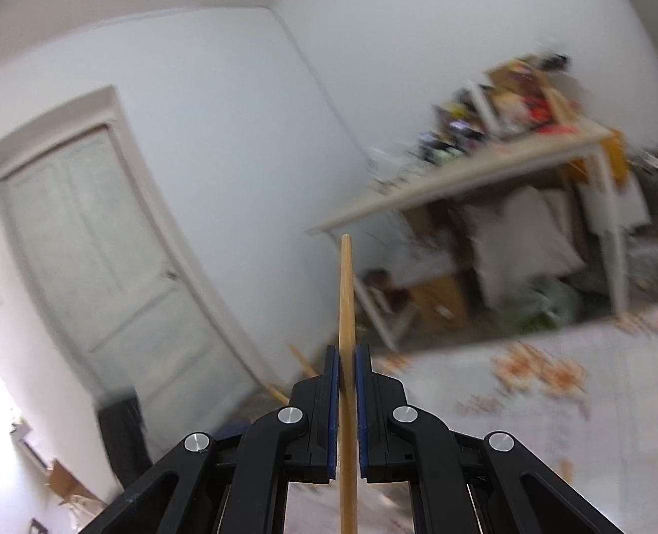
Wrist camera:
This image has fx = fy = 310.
Question: Is the surface at x=284, y=62 less than 5 meters out from the lens?
Answer: Yes

Question: For this image, determine the depth of the surface at x=292, y=190. Measure in m.
Answer: Its depth is about 1.96 meters.

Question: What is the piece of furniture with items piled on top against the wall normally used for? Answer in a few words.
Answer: Holding things or working at

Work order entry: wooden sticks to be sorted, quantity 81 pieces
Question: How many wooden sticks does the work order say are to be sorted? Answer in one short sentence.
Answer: The work order lists 81 pieces.

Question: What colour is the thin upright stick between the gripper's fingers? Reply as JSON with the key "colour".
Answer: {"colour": "light brown"}

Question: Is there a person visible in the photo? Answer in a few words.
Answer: No, nobody is visible.

